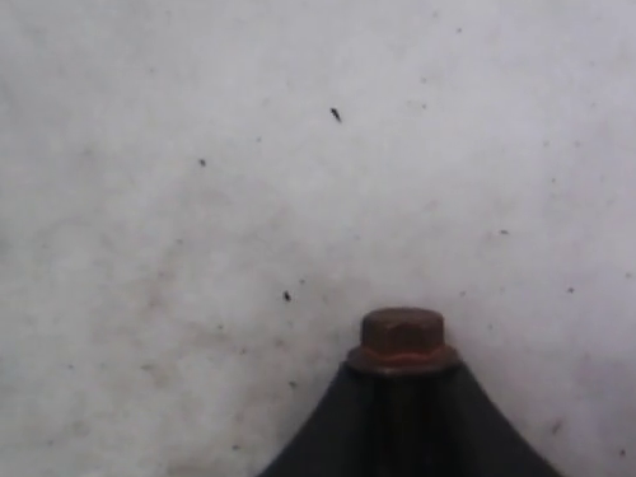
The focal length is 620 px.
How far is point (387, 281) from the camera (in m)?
0.12
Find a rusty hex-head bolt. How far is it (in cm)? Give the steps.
Pixel: (403, 338)
Edges: (361, 339), (444, 339)
Apparent size = 444 - 361 = 83 px
Actual size ≈ 1.5 cm
Depth = focal length × actual size / apparent size = 620 × 1.5 / 83 = 11.2 cm
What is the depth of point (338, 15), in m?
0.12
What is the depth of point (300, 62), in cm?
12.1
